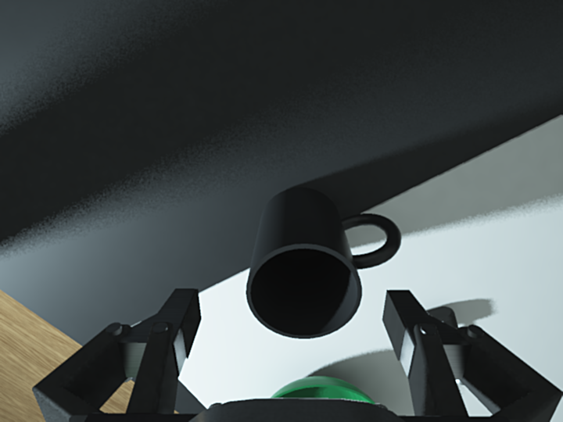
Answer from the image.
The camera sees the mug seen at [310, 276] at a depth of 10.8 in.
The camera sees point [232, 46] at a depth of 9.5 in.
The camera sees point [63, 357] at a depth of 64.8 in.
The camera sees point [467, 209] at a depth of 11.1 in.
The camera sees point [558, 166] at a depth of 10.4 in.
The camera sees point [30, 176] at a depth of 11.3 in.
